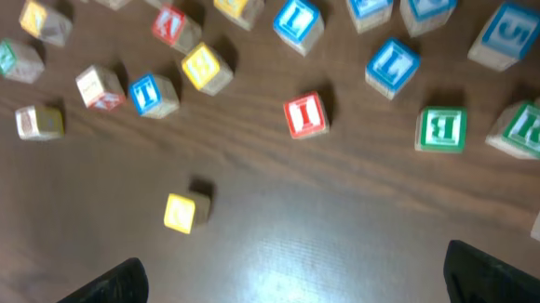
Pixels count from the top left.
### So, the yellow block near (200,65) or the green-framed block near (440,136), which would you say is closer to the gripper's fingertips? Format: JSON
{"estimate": "green-framed block"}

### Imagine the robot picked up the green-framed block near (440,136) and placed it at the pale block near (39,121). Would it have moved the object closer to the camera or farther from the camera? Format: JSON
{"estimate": "farther"}

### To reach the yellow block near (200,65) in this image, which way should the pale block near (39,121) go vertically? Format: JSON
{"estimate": "up"}

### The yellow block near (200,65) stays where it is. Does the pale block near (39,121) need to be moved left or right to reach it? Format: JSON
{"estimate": "right"}

